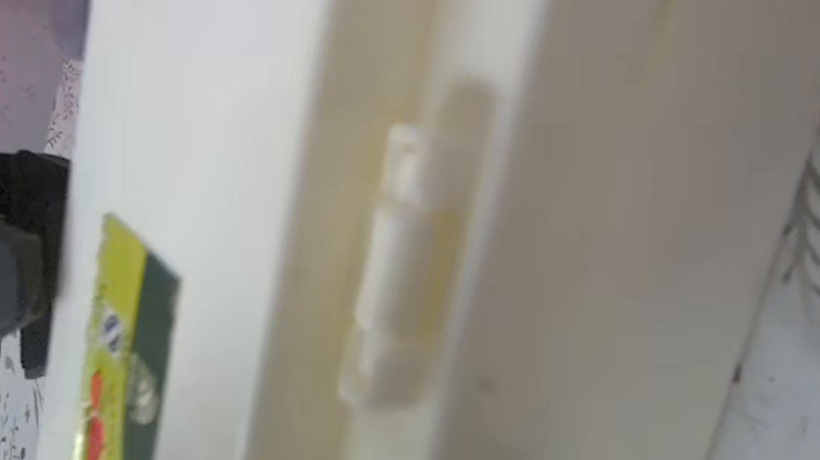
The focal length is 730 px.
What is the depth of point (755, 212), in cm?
11.7
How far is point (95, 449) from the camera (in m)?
0.121
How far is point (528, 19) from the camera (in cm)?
7.3
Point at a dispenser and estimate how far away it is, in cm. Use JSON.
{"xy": [312, 19], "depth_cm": 7.7}
